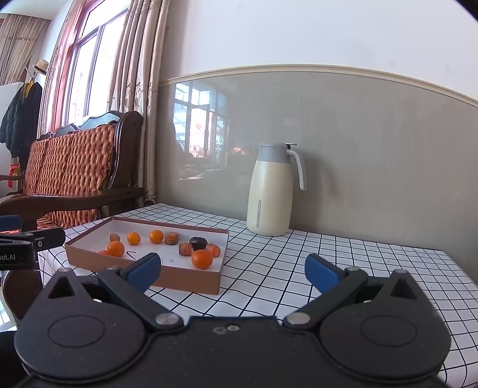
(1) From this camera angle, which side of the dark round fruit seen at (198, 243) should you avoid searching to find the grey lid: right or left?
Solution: Left.
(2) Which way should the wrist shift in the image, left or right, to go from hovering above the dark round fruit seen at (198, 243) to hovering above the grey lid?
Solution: Right.
